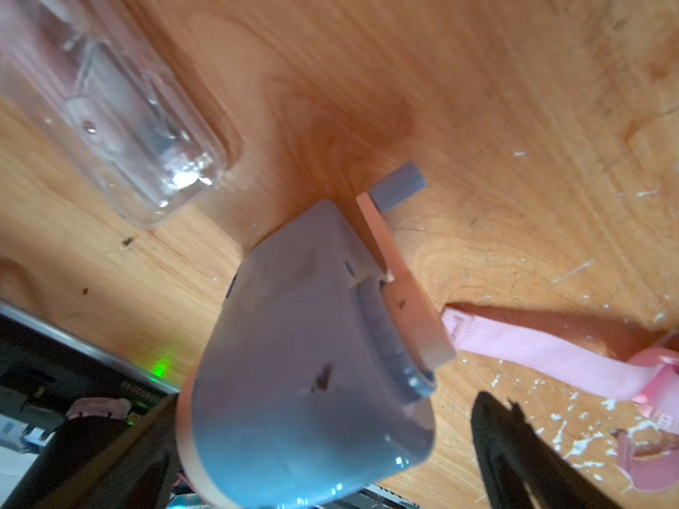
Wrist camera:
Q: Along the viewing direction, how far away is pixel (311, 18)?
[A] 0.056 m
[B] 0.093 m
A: [B] 0.093 m
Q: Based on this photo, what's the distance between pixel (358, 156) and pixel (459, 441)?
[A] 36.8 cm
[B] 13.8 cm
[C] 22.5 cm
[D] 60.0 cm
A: [C] 22.5 cm
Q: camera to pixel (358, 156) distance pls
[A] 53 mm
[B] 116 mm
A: [B] 116 mm
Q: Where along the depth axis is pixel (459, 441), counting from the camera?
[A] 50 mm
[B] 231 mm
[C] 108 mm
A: [B] 231 mm
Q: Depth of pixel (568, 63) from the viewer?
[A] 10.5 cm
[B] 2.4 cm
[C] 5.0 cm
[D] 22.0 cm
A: [A] 10.5 cm
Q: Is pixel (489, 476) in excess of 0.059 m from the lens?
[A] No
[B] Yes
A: [B] Yes
